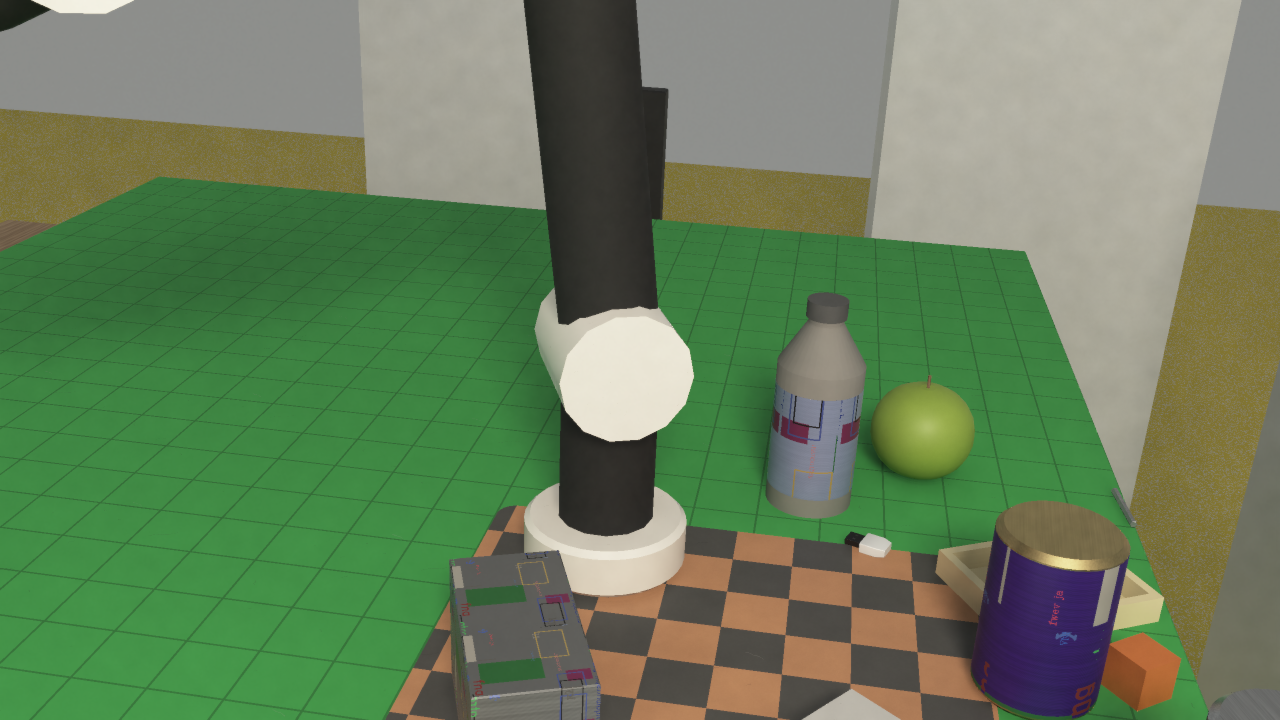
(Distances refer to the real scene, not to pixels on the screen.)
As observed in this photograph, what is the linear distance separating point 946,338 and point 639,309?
0.606 meters

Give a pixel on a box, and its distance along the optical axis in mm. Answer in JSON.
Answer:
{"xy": [519, 641], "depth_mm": 646}

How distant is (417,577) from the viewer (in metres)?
0.839

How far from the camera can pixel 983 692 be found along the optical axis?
0.740 metres

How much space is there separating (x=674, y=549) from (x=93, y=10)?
1.570 ft

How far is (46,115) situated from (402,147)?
3.220 meters

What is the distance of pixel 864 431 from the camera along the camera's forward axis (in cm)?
107.6

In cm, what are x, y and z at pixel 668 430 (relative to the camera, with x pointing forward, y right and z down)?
(106.2, 2.4, 6.0)

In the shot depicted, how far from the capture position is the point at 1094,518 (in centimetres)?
72.6

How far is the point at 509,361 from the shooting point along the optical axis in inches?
46.65

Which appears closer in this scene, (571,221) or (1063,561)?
(1063,561)

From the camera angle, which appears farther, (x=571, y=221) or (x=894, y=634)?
(x=894, y=634)

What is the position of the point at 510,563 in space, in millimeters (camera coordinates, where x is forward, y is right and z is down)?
(715, -74, 116)

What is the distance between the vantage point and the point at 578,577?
2.685ft

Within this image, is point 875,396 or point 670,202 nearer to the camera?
point 875,396

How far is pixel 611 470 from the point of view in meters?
0.812

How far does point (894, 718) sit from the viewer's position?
26.84 inches

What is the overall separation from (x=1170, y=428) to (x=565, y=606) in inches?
106.57

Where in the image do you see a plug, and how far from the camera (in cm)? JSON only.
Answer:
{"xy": [869, 544], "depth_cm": 88.8}
